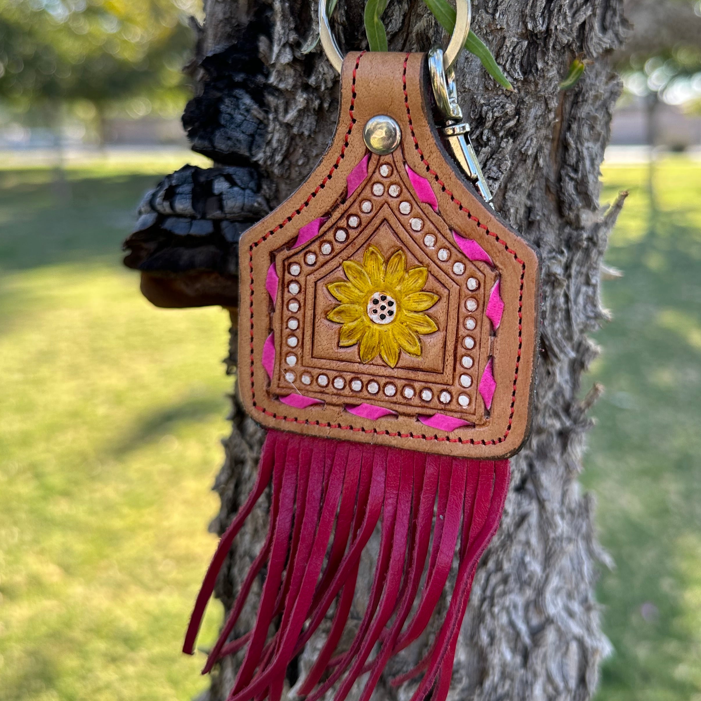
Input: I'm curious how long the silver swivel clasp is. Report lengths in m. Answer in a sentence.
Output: Measured along its longest side, the silver swivel clasp is about 0.035 m.
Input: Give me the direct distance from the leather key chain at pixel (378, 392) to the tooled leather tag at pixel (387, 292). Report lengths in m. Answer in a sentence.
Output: The segment joining the leather key chain at pixel (378, 392) and the tooled leather tag at pixel (387, 292) has a length of 0.022 m.
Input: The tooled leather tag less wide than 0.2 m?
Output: yes
